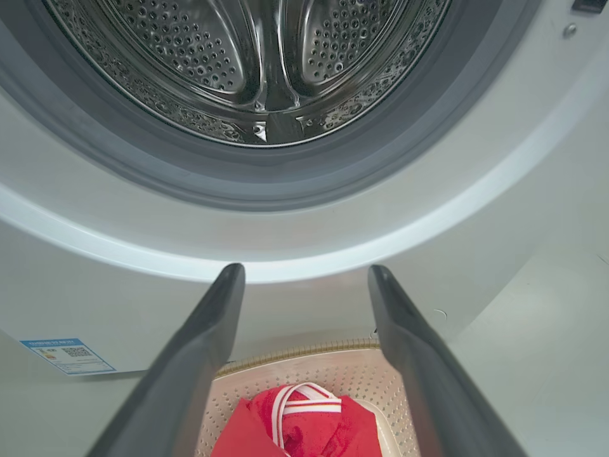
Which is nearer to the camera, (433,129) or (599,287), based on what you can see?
(433,129)

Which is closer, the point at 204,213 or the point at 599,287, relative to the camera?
the point at 204,213

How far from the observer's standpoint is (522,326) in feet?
1.69

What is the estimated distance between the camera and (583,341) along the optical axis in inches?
19.72

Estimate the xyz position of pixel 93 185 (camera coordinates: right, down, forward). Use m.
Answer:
(-0.152, -0.031, 0.224)

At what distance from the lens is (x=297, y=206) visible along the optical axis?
258 mm

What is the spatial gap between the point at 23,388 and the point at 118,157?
42.4cm

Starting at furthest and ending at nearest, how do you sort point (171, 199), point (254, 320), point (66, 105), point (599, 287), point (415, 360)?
point (599, 287), point (254, 320), point (171, 199), point (66, 105), point (415, 360)

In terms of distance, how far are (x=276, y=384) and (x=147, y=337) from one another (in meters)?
0.15

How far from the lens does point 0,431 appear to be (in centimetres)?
37.9

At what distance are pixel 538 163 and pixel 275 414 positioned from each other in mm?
338

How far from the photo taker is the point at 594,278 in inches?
23.64

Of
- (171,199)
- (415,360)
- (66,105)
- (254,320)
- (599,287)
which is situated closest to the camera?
(415,360)

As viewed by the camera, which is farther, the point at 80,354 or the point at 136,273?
the point at 80,354

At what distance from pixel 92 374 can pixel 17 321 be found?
0.502 feet

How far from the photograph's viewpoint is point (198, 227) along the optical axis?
0.871 ft

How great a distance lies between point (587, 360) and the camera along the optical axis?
476 mm

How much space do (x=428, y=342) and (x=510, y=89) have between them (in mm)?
208

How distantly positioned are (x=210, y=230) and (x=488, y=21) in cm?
24.3

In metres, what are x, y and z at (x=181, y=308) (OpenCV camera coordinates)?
(-0.123, 0.081, 0.315)

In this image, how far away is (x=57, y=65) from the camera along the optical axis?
0.586ft

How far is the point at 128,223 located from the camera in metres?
0.25

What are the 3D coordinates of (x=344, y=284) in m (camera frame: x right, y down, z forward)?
(0.041, 0.056, 0.311)
